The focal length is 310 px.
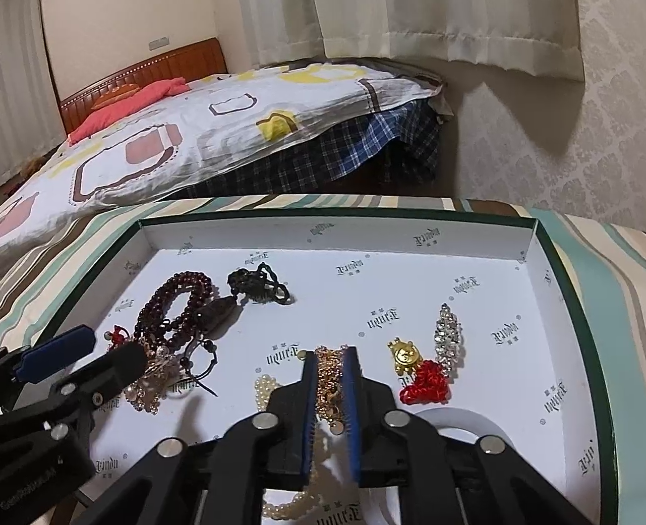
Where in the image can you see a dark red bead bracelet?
(177, 306)

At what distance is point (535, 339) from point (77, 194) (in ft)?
2.33

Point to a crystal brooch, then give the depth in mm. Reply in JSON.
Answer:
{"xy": [449, 335], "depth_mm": 149}

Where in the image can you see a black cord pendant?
(257, 285)

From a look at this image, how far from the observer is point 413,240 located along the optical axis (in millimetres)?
201

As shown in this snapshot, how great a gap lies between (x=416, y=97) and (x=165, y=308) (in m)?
0.72

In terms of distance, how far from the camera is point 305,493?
102mm

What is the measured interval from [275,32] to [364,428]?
1.36 meters

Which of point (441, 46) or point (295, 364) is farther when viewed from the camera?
point (441, 46)

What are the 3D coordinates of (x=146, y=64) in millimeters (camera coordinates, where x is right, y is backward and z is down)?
(-1375, -1754, -1579)

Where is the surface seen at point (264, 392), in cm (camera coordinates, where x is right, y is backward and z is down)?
(-3.0, -14.3, 6.4)

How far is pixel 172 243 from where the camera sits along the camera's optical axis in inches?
10.12

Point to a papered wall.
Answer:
(641, 115)

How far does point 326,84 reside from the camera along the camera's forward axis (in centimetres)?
66.2

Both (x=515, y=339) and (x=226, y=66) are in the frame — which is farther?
(x=226, y=66)

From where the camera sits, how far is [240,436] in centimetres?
6.7

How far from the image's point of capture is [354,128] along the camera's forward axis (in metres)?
0.65

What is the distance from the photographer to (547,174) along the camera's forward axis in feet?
1.81

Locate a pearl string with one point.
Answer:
(287,499)

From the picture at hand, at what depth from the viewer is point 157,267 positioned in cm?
24.4

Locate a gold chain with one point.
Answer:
(329, 372)

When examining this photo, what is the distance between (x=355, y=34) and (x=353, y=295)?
2.972 feet

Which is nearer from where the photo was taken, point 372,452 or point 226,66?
point 372,452
